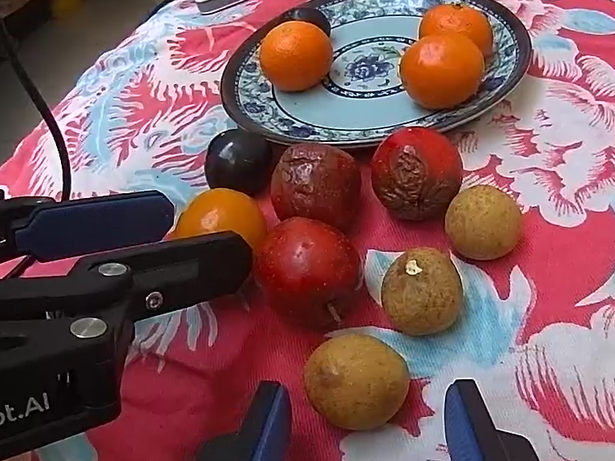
Work out how far the red fruit at pixel (415, 171) is from the camera's viewpoint.
I'd estimate 149 mm.
In the real world, how wide is the red fruit at pixel (415, 171)?
Maybe 29 mm.
Determine whether the small tan oval fruit at pixel (353, 378) is wider than 14 mm. True or false?
True.
From the camera's point of view, which is nearer: the orange at pixel (442, 70) or the blue patterned plate?
The orange is the nearer one.
